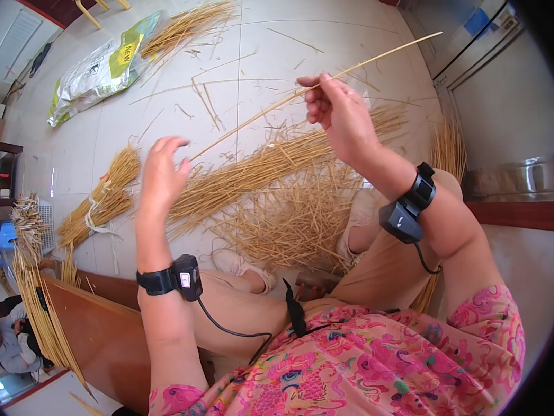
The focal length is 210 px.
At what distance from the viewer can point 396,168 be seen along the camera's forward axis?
227 millimetres

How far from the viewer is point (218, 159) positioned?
2.403 feet

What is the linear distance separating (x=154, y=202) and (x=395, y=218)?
31.5 centimetres

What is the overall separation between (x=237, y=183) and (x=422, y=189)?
0.566 m

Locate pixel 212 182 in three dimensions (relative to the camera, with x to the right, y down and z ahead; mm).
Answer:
(-222, -88, 705)

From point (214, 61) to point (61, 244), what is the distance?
1.239 m

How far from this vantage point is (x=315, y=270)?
2.210 feet

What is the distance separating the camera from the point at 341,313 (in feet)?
1.221

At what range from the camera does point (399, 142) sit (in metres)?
0.697

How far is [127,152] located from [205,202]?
424mm

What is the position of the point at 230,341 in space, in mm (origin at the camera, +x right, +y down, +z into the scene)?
(-89, 278, 372)

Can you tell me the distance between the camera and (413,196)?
233 mm

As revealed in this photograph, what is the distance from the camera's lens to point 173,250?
719 millimetres

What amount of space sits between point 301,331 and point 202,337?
7.82 inches

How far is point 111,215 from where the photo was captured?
2.338 feet

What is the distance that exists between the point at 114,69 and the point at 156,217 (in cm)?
103.9

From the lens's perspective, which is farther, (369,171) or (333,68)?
(333,68)

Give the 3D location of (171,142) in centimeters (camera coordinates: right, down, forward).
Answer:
(-16.5, -10.4, 29.7)

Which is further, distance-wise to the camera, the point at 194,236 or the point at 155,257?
the point at 194,236

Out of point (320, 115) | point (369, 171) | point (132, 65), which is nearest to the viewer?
point (369, 171)

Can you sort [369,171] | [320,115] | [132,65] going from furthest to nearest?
[132,65] → [320,115] → [369,171]

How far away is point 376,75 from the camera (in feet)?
2.271
